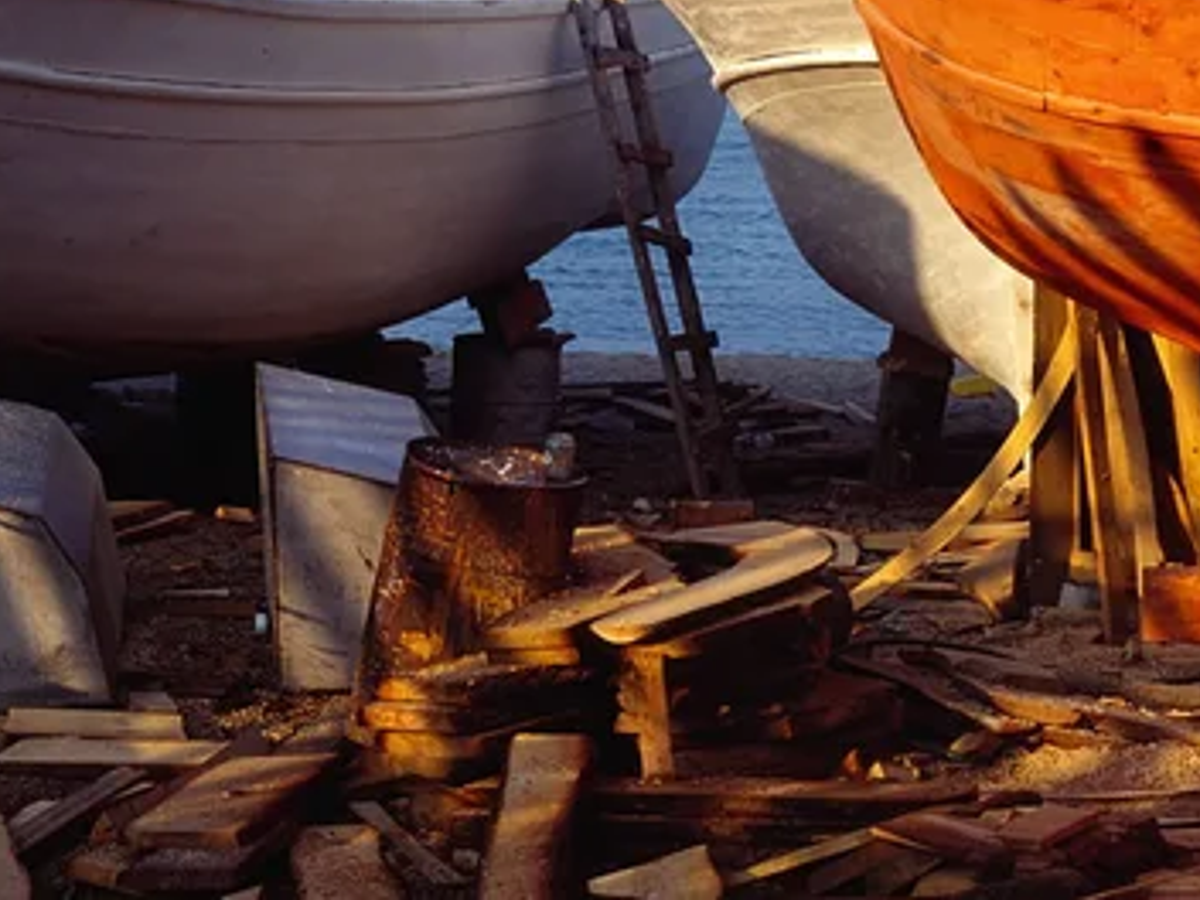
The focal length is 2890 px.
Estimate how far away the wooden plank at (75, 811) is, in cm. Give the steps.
Endpoints: (14, 848), (140, 768)
Physical size ≈ 36.0 cm
Size in pixels = √((140 - 14)² + (848 - 768)²) = 149 px
Depth = focal length × physical size / size in pixels = 2890 × 36.0 / 149 = 698.3 cm
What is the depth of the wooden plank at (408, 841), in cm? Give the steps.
Endpoints: (352, 802), (456, 888)
Physical size ≈ 31.4 cm
Size in pixels = √((456 - 352)² + (888 - 802)²) = 135 px
Depth = focal length × physical size / size in pixels = 2890 × 31.4 / 135 = 672.2 cm
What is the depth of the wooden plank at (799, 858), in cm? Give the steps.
Endpoints: (726, 883), (873, 834)
Physical size ≈ 35.6 cm
Size in pixels = √((873 - 726)² + (883 - 834)²) = 155 px
Depth = focal length × physical size / size in pixels = 2890 × 35.6 / 155 = 663.8 cm
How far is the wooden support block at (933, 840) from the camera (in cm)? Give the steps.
Endpoints: (874, 825), (1011, 858)
Physical size ≈ 31.9 cm
Size in pixels = √((1011 - 874)² + (858 - 825)²) = 141 px
Depth = focal length × physical size / size in pixels = 2890 × 31.9 / 141 = 653.8 cm
